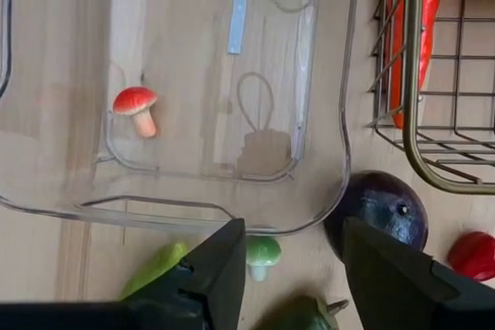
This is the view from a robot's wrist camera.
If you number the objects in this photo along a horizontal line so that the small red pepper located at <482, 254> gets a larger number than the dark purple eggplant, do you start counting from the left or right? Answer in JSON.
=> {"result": "left"}
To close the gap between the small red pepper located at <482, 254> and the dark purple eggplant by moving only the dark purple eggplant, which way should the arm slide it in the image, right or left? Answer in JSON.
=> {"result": "right"}
